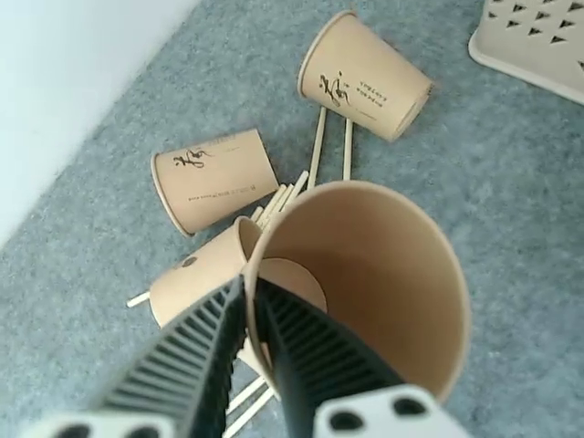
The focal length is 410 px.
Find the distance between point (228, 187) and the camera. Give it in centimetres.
31.6 cm

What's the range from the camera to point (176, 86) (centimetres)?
41.4 cm

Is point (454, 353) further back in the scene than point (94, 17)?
no

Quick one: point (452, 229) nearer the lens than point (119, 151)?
yes

